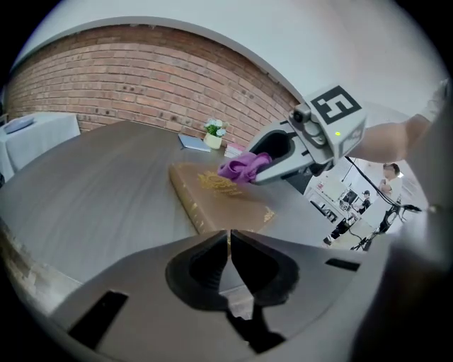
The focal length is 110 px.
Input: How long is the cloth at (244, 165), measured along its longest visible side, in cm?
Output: 8.0 cm
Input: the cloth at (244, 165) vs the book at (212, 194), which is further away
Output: the book
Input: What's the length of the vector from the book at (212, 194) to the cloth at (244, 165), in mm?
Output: 78 mm
